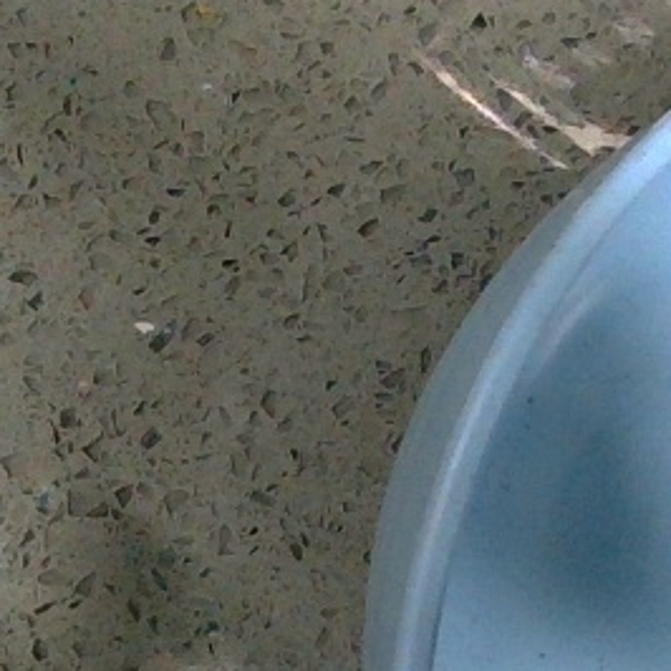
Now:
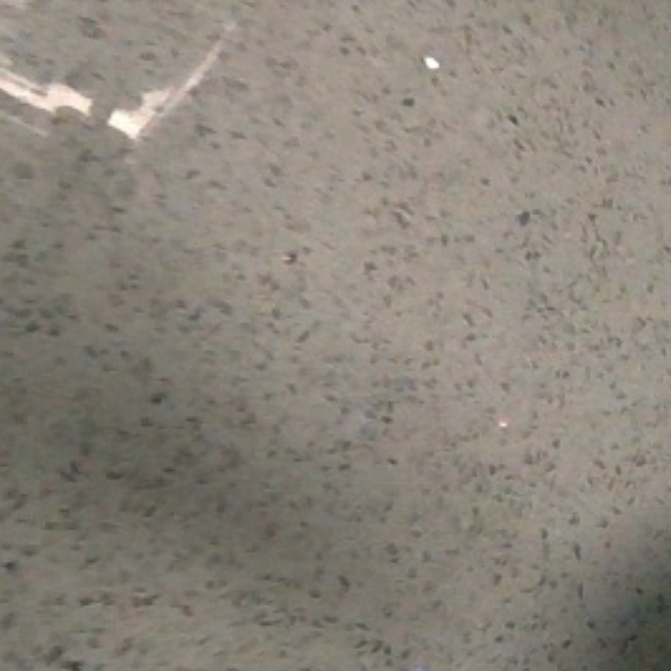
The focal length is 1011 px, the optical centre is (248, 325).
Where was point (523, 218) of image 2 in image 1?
out of view
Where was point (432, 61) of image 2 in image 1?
out of view
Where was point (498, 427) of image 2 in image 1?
out of view
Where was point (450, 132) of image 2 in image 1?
out of view
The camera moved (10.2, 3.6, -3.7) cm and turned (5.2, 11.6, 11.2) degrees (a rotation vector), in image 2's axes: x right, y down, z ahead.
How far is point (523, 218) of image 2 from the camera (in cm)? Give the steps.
In image 1: out of view, so can't triangulate
Estimated depth: about 24.5 cm
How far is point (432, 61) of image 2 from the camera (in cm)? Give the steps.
In image 1: out of view, so can't triangulate
Estimated depth: about 24.4 cm
